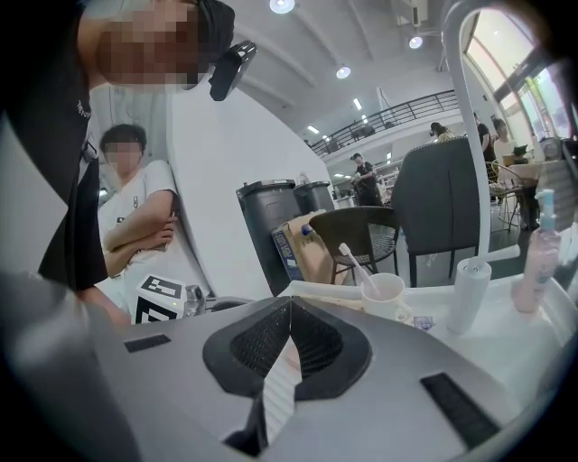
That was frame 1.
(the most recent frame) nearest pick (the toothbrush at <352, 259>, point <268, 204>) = the toothbrush at <352, 259>
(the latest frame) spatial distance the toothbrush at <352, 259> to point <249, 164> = 191.5 centimeters
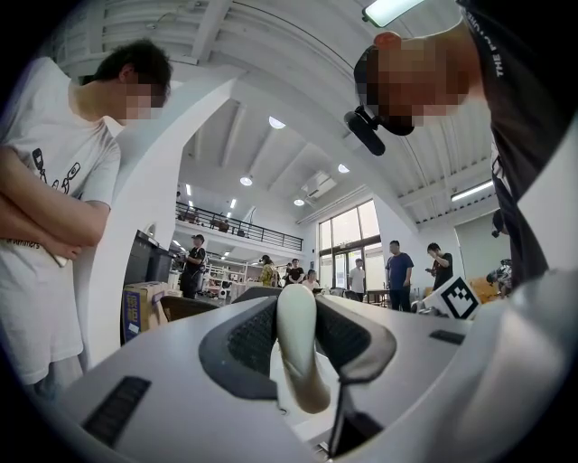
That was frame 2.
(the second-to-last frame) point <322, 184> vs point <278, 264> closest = point <278, 264>
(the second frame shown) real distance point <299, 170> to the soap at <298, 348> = 626.9 centimeters
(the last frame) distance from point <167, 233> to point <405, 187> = 539.0 centimeters
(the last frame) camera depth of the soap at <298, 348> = 7.4 centimeters
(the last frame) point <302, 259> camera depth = 734.6 centimeters
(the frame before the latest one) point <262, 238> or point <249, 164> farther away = point <249, 164>
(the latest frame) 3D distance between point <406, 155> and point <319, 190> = 472.4 centimeters
